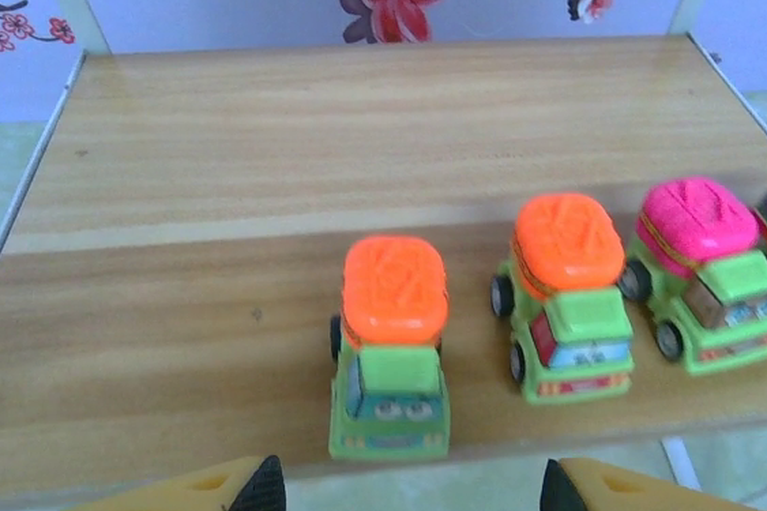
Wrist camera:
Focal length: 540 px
Input: After a quarter turn clockwise, is the pink-topped truck at (710,289) above or below the blocky toy truck at (391,412)?
Output: below
Input: If the blocky toy truck at (391,412) tows the pink-topped truck at (710,289) behind it, which way is the pair heading in the image, right or left?
Output: left
